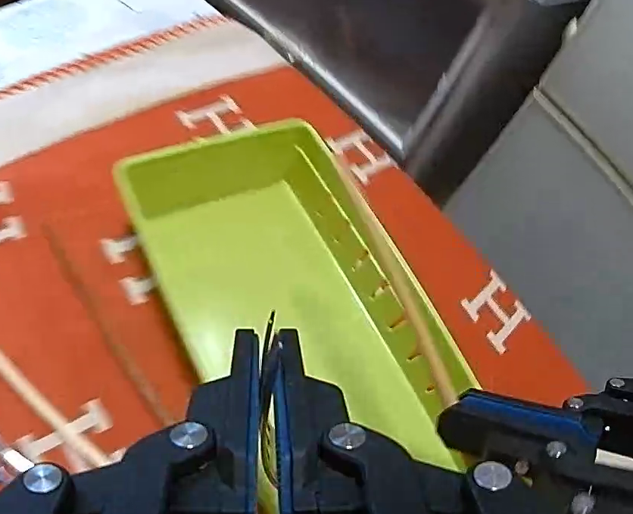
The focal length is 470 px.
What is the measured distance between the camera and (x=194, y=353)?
191 mm

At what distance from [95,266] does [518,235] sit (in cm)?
55.5

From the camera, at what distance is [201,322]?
0.774 feet

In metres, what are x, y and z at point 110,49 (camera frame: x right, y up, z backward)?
(-0.162, 0.167, -0.321)

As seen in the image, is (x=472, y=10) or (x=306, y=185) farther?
(x=472, y=10)

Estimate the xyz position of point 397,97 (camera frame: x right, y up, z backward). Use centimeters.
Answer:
(12.3, 22.9, -64.3)

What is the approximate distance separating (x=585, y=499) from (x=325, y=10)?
2.334 feet

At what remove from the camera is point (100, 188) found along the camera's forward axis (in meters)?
0.258

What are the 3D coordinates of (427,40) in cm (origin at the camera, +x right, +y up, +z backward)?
(15.6, 28.5, -56.4)

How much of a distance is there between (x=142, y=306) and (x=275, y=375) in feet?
0.486

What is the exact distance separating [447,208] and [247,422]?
0.653 metres

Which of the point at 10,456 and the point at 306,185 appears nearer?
the point at 10,456

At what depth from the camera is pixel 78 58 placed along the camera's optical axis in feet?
1.014

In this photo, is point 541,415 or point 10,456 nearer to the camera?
point 541,415

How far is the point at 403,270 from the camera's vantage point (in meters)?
0.234

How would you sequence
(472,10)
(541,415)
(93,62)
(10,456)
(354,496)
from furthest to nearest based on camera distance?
(472,10) > (93,62) > (10,456) > (541,415) > (354,496)

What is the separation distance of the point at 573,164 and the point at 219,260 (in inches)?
18.43

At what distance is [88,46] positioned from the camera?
321 millimetres

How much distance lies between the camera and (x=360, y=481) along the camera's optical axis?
2.95 inches

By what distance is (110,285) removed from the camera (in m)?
0.232

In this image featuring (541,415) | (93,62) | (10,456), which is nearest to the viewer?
(541,415)

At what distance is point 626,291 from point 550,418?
1.622 ft

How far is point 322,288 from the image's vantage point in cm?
26.8
